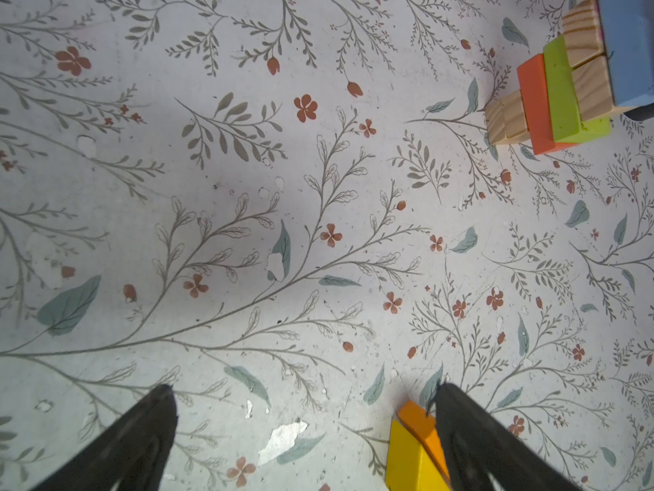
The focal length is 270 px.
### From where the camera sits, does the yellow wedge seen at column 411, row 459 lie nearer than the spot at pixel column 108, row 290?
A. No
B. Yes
A. No

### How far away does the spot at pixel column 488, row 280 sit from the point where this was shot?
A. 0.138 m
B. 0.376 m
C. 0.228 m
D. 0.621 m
C. 0.228 m

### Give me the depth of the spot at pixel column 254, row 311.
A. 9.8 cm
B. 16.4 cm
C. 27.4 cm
B. 16.4 cm

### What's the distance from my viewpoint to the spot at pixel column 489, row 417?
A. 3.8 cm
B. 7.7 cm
B. 7.7 cm

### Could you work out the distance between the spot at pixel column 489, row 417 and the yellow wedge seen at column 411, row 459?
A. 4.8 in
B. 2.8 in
A. 4.8 in

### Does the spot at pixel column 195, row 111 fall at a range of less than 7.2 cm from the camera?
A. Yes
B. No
B. No

